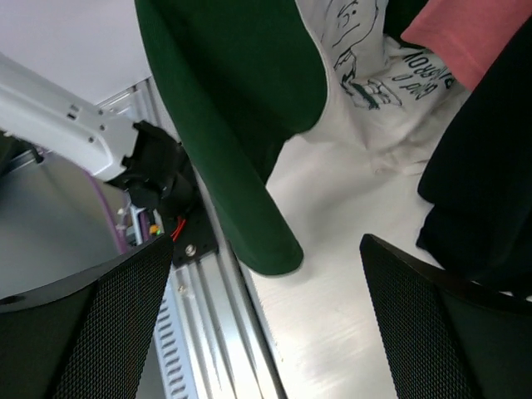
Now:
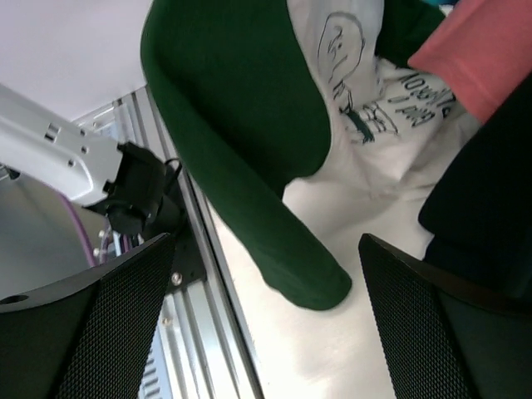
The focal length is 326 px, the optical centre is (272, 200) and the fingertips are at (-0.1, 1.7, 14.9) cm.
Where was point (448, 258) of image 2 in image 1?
[444, 228]
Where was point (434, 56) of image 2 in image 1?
[425, 30]
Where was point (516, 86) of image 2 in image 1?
[502, 54]
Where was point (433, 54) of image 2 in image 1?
[424, 27]
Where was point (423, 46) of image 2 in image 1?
[414, 21]
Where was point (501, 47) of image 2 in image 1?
[486, 19]
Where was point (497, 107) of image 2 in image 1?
[483, 75]
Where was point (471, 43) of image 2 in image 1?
[459, 15]
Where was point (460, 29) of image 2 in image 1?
[447, 2]
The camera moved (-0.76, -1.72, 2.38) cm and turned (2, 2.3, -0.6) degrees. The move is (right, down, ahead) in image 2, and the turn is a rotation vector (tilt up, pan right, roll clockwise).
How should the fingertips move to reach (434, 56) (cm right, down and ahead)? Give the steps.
Match in image 1: (425, 30)
Lens distortion: small
Without the rotation = (425, 30) rotated by (-2, -2.3, 0.6) degrees = (409, 49)
Parallax in x = 409 − 434 = -25 px
Pixels from centre = 409 − 272 = 137 px
Depth = (focal length × move right − pixels from centre × move ahead) / parallax = (326 × (-0.76) − 137 × 2.38) / (-25) = (-247.76 − 326.06) / (-25) = -573.82 / (-25) = 23.0 cm
Right of the camera ≈ 11.5 cm
Down from the camera ≈ -10.3 cm
From the fingertips = (right, down, depth) − fingertips = (11.5, -10.3, 23.0) − (-0.1, 1.7, 14.9) = (11.6, -12.0, 8.1) cm
Between the fingers? no
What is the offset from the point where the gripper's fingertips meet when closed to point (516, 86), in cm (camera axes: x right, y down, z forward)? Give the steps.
Match in image 1: (502, 54)
Lens distortion: small
Without the rotation = (502, 54) rotated by (-2, -2.3, 0.6) degrees = (481, 73)
Parallax in x = 481 − 516 = -35 px
Pixels from centre = 481 − 272 = 209 px
Depth = (focal length × move right − pixels from centre × move ahead) / parallax = (326 × (-0.76) − 209 × 2.38) / (-35) = (-247.76 − 497.42) / (-35) = -745.18 / (-35) = 21.3 cm
Right of the camera ≈ 16.1 cm
Down from the camera ≈ -7.6 cm
From the fingertips = (right, down, depth) − fingertips = (16.1, -7.6, 21.3) − (-0.1, 1.7, 14.9) = (16.2, -9.3, 6.4) cm
Between the fingers? no
